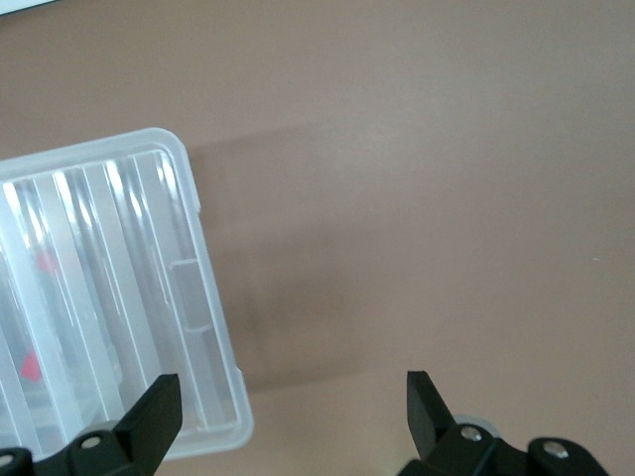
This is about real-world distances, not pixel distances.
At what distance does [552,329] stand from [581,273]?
10.3cm

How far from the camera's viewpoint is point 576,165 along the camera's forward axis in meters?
0.584

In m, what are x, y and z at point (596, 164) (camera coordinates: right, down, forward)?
(0.424, -0.116, 0.583)

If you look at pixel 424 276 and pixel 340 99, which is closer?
pixel 340 99

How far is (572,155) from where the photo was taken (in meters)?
0.582

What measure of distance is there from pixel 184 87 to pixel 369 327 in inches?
18.80

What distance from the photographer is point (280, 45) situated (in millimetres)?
568

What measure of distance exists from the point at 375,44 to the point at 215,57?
0.239 m

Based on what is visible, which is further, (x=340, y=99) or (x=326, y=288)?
(x=326, y=288)

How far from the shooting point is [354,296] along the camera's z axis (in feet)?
2.053

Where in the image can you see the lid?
(188,327)

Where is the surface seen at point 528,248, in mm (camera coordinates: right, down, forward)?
(331, 14, 606)

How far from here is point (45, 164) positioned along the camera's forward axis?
1.340 ft

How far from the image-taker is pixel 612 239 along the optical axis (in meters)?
0.600

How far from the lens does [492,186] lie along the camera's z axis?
1.945 ft

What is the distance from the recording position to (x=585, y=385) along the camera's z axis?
0.639 m

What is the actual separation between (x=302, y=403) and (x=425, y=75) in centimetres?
56.5
